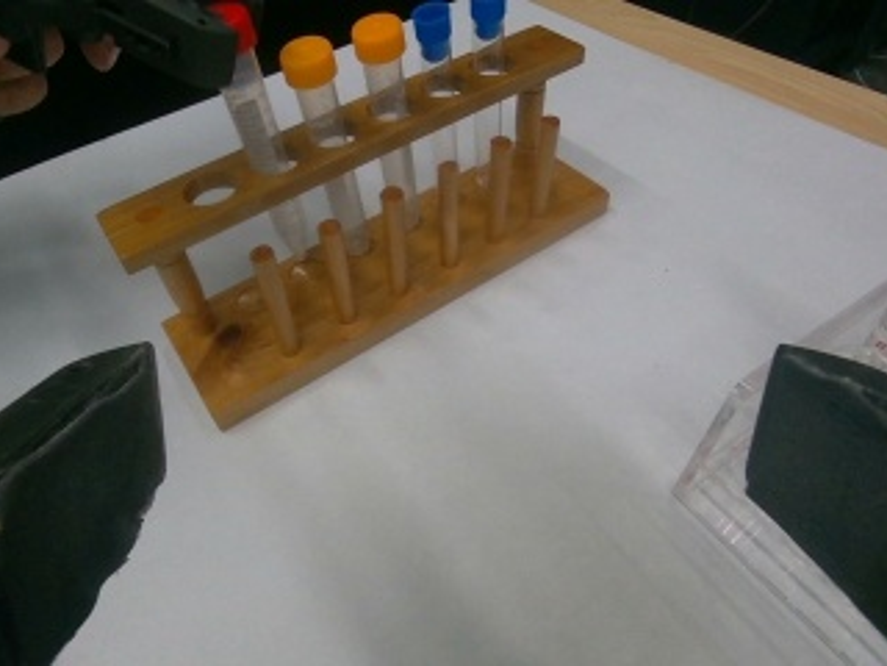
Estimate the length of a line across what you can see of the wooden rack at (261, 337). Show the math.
Real size ≈ 19.9 cm
Opposite edges: (174, 314), (559, 122)
Size in pixels = √((559 - 174)² + (314 - 122)²) = 430 px
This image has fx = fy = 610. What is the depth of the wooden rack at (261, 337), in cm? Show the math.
Distance = focal length · real size / size in pixels = 610 · 19.9 / 430 = 28.2 cm
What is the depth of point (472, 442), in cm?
25.7
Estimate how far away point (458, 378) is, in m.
0.279
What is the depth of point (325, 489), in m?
0.249
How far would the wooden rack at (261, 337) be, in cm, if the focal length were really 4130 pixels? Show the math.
Distance = focal length · real size / size in pixels = 4130 · 19.9 / 430 = 191.1 cm
